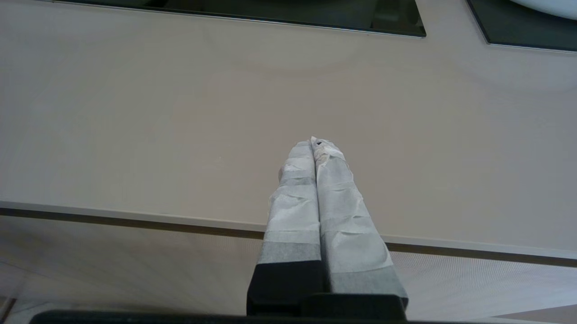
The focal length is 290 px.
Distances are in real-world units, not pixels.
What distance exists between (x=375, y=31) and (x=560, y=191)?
0.843 ft

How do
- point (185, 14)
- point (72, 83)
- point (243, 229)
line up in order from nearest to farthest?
point (243, 229), point (72, 83), point (185, 14)

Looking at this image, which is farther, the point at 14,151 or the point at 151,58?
the point at 151,58

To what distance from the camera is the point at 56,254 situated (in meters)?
0.257

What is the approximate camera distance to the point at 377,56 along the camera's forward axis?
34.0 cm

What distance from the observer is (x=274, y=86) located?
0.302m

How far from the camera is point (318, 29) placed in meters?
0.362

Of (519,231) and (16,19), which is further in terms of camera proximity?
(16,19)

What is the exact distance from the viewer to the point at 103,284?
305mm

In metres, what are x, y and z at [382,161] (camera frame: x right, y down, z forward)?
(0.082, -0.002, 0.257)

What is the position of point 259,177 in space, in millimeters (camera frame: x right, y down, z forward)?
(-25, 11, 241)

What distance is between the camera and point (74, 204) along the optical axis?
0.219 metres

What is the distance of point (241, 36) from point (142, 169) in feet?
0.656

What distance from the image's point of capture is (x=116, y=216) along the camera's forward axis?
0.218 metres

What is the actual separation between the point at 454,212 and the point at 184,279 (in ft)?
0.824

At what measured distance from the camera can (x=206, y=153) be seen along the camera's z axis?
0.824ft

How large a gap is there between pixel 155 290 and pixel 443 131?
33.9cm

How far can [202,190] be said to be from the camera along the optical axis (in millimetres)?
231

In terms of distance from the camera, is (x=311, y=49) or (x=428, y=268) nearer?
(x=428, y=268)

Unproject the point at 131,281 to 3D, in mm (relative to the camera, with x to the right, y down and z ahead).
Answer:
(-160, 120, 291)

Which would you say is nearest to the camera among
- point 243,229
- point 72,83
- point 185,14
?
point 243,229

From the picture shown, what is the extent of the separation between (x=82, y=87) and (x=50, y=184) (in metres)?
0.112

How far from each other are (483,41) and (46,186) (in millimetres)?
497
